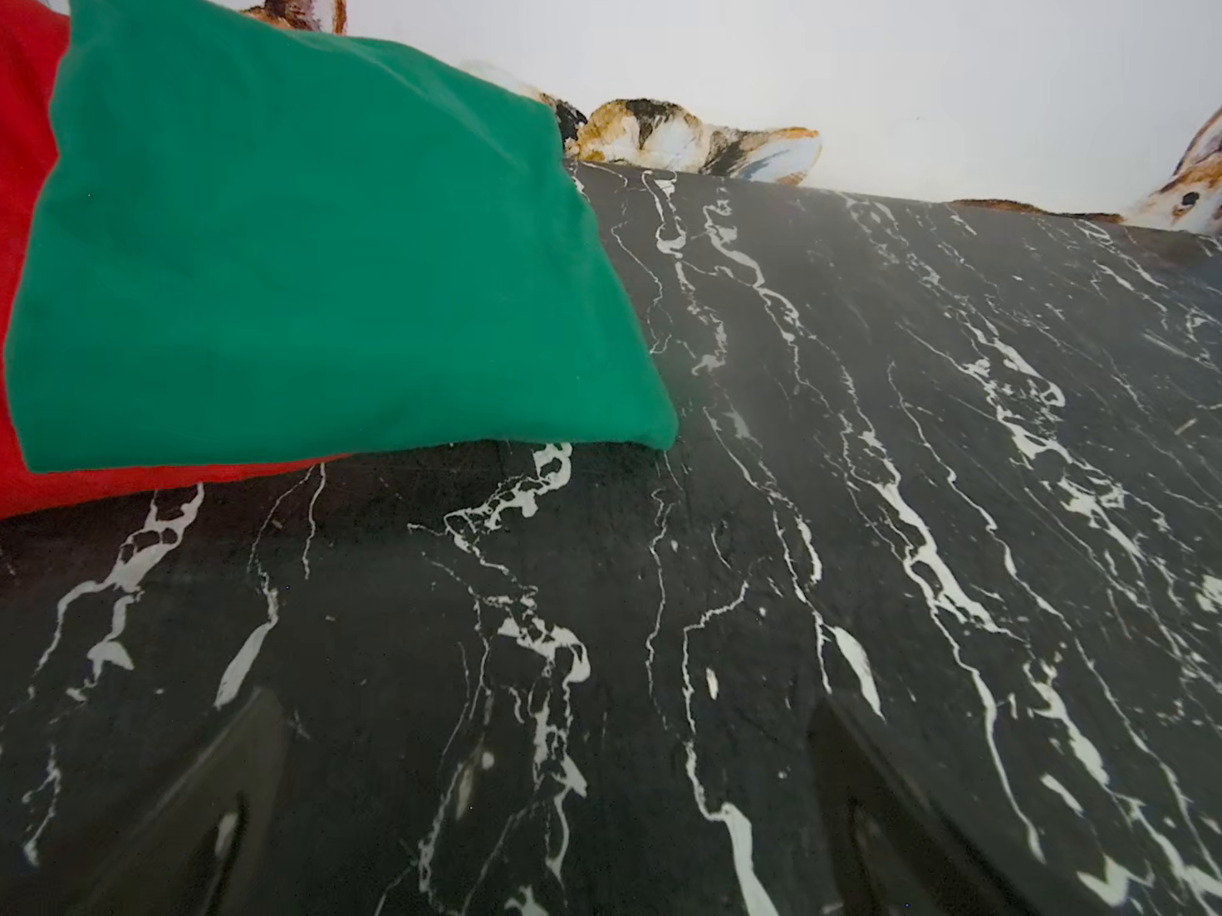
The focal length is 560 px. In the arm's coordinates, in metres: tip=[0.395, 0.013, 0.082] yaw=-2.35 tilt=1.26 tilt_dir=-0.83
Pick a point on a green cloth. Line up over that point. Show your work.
Green cloth: pixel (319, 270)
Going straight down, the gripper lands at: (512, 816)
Error right in the picture: about -0.077 m
Error up in the picture: about 0.132 m
Picture right, in the arm's axes = (cos(yaw), sin(yaw)) = (cos(-2.35), sin(-2.35)) = (-0.703, -0.711)
Picture up, in the arm's axes = (-sin(yaw), cos(yaw)) = (0.711, -0.703)
Move = error right * picture right + error up * picture up = -0.077 * (-0.703, -0.711) + 0.132 * (0.711, -0.703) = (0.148, -0.038) m
New position = tip + move = (0.395, 0.013) + (0.148, -0.038) = (0.543, -0.025) m
Length of the move = sqrt(0.148^2 + (-0.038)^2) = 0.153 m
Lined up before the move (within 0.02 m)? 0.153 >= 0.02, so no
